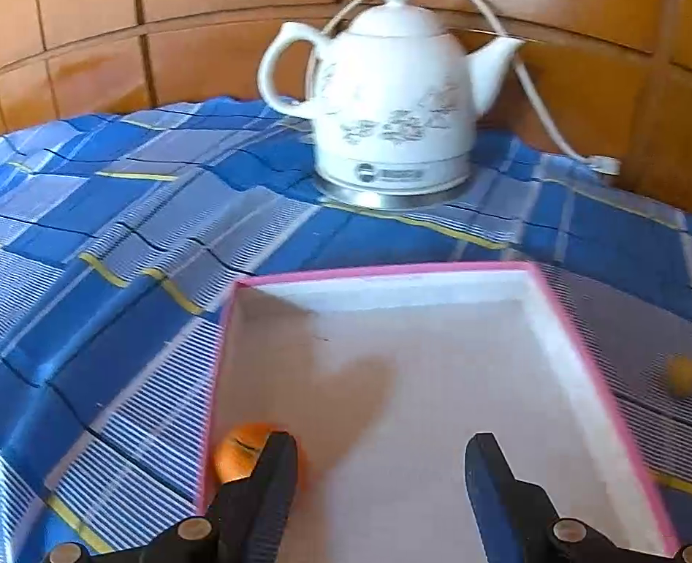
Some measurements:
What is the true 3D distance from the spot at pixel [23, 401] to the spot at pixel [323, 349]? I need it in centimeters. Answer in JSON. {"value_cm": 20.6}
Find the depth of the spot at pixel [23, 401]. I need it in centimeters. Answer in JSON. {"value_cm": 23.3}
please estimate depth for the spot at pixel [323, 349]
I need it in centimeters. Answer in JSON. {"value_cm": 25.9}
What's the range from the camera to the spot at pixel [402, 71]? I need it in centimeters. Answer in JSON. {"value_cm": 32.9}
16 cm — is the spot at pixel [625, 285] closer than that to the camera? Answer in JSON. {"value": false}
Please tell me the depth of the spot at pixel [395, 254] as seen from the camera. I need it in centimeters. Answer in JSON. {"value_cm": 33.2}
